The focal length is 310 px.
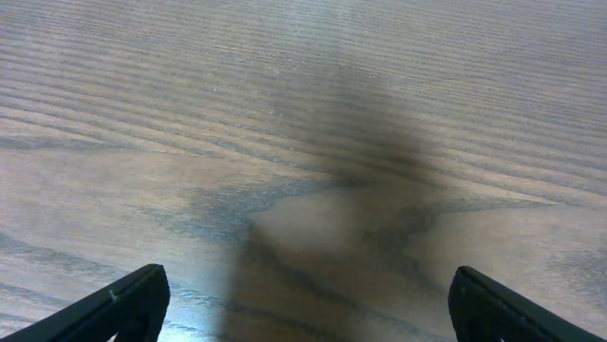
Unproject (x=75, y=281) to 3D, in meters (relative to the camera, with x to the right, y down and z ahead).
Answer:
(-0.116, 0.056, 0.154)

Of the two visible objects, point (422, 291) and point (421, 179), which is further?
point (421, 179)

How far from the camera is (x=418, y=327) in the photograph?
0.504 feet

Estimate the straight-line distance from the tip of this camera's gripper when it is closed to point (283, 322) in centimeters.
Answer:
7.1

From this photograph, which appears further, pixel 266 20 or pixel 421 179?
pixel 266 20

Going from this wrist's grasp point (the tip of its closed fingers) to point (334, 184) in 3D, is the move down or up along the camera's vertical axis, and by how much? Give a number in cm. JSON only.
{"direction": "up", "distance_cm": 2.6}

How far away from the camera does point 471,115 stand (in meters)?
0.197

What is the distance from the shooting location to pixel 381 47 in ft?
0.698

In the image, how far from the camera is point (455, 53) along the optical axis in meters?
0.214

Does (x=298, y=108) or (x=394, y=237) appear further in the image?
(x=298, y=108)

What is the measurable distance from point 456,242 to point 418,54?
12.7cm

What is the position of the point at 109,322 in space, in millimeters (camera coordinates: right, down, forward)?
(-44, 34, 69)

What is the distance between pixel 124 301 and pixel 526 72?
0.852 ft

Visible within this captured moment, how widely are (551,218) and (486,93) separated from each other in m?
0.086

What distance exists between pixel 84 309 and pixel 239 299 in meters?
0.098

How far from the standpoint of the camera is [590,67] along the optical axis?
0.214 meters

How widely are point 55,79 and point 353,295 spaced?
0.223 meters

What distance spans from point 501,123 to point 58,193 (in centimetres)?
26.7

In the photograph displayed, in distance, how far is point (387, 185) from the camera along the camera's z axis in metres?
0.179

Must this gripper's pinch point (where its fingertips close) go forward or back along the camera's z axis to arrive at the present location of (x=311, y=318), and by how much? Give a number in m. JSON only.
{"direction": "forward", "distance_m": 0.058}

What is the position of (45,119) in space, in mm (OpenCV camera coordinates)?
(-157, -31, 183)

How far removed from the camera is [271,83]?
0.199 meters

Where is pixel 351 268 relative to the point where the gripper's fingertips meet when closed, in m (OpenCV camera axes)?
(0.025, 0.017, 0.067)

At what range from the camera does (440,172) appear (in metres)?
0.183

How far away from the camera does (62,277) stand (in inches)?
6.09
